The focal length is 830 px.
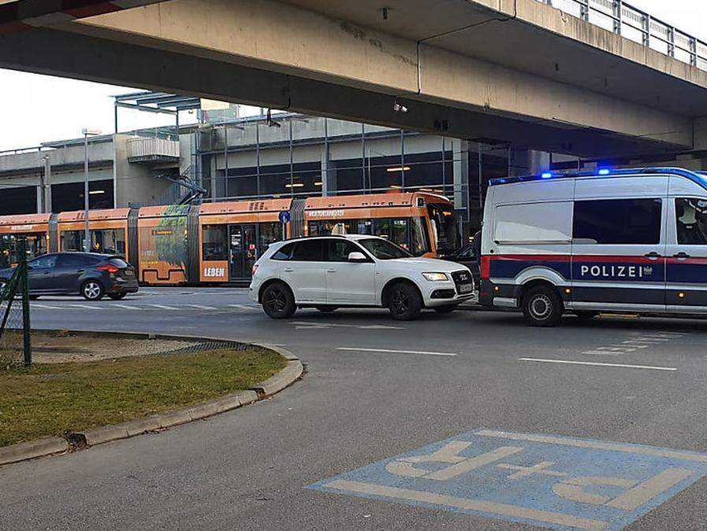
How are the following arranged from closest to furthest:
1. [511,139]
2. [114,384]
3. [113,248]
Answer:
[114,384], [511,139], [113,248]

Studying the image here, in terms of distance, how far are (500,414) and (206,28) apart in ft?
32.0

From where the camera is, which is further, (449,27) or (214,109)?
(214,109)

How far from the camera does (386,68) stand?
18675 mm

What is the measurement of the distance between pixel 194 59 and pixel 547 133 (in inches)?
622

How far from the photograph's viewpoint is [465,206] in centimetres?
3846

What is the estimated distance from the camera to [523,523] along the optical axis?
4.61 metres

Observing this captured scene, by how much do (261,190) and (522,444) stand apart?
1530 inches

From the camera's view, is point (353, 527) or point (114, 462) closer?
point (353, 527)

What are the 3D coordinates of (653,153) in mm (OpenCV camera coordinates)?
(12221, -4569, 33396)

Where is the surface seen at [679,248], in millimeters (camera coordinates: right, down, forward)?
(5380, -272, 13526)

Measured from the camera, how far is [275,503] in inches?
201

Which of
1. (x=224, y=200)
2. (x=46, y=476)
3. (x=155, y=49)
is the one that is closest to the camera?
(x=46, y=476)

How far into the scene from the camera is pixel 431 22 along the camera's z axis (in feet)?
59.1

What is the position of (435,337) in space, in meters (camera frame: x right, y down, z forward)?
(1.38, 1.21, 13.82)

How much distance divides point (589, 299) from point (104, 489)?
1071 centimetres

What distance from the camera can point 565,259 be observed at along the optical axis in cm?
1467

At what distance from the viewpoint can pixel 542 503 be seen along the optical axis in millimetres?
4945

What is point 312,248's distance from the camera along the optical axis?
57.3 ft

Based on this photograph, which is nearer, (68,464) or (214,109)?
(68,464)

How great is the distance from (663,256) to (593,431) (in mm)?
7733

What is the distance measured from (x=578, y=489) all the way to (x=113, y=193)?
5014cm

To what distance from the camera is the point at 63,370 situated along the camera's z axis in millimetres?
10654
